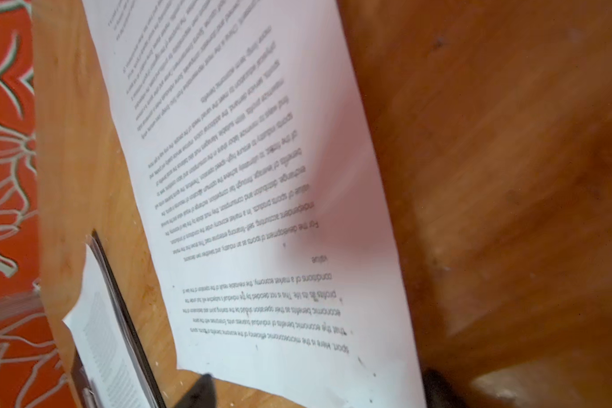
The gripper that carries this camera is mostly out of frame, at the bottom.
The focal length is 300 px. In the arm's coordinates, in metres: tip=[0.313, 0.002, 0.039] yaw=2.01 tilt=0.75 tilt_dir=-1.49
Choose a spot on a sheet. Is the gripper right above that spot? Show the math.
Sheet: at (239, 117)
Spot straight below the gripper: (359, 347)
Error right in the picture ~ -0.064 m
Error up in the picture ~ 0.081 m
Picture right, in the arm's axes = (cos(yaw), sin(yaw)) = (cos(2.01), sin(2.01)) = (-0.425, 0.905)
Picture up, in the arm's axes = (-sin(yaw), cos(yaw)) = (-0.905, -0.425)
Move = error right * picture right + error up * picture up = -0.064 * (-0.425, 0.905) + 0.081 * (-0.905, -0.425) = (-0.046, -0.092) m
New position = tip + move = (0.313, 0.002) + (-0.046, -0.092) = (0.267, -0.090) m
Distance to move = sqrt((-0.046)**2 + (-0.092)**2) = 0.103 m
Lined up (within 0.02 m)? 0.103 >= 0.02, so no
